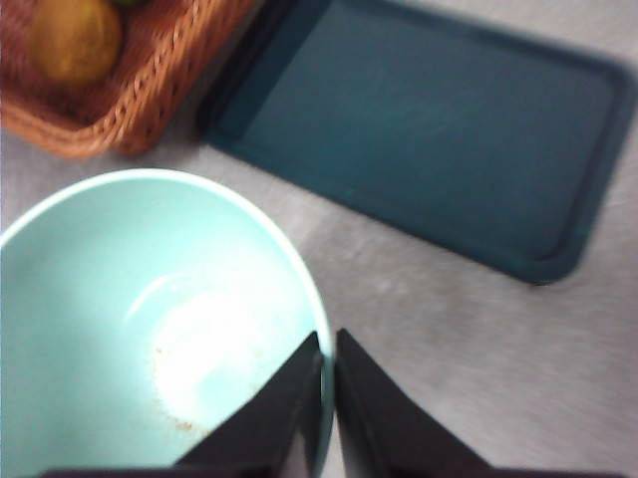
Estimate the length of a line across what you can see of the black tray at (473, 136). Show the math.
Real size ≈ 26.6 cm
Opposite edges: (246, 38), (604, 186)
Size in the image = √((604 - 246)² + (186 - 38)²) = 387 px
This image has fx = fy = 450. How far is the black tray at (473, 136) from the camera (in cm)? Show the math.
Distance = focal length · real size / size in the image = 450 · 26.6 / 387 = 30.9 cm
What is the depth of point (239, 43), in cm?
34.2
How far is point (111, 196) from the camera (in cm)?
13.9
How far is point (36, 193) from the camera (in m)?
0.328
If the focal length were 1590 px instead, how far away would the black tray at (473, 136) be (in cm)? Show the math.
Distance = focal length · real size / size in the image = 1590 · 26.6 / 387 = 109.3 cm
